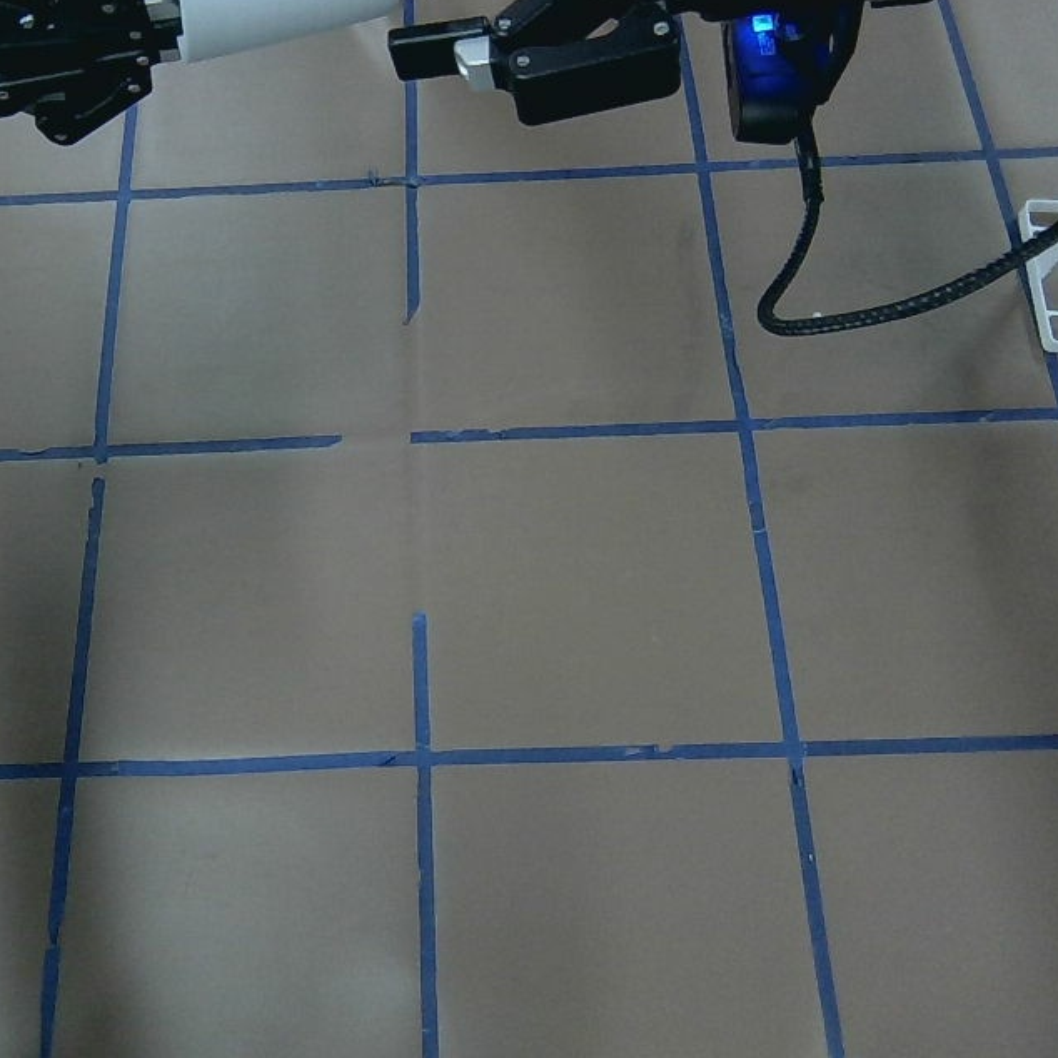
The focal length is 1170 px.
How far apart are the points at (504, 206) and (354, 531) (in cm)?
30.8
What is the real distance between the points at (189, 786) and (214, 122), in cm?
56.8
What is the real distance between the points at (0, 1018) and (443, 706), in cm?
34.1
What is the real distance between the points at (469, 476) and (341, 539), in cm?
10.7
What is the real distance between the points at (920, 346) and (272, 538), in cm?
51.6
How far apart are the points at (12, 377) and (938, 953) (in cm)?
76.7
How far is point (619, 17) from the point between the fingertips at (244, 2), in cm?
15.1
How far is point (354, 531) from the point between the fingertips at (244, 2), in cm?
46.1
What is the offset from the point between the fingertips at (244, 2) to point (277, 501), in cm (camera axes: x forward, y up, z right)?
40.8, -21.4, -2.6
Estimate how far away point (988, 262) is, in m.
0.912
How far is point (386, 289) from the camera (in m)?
0.941
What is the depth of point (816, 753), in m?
0.774
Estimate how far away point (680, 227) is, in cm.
94.7
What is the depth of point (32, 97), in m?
0.468
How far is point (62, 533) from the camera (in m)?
0.869
